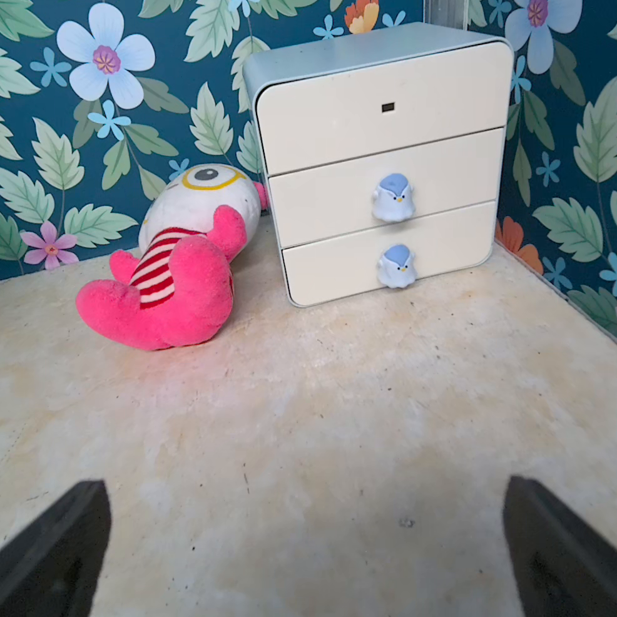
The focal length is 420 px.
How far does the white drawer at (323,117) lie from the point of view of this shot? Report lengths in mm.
Close to 278mm.
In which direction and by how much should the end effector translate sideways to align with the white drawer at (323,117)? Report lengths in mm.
Probably 16mm right.
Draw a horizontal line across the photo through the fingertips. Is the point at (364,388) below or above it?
In the photo, the point at (364,388) is above the fingertips.
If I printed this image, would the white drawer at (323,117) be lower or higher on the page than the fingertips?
In the image, the white drawer at (323,117) appears higher than the fingertips.
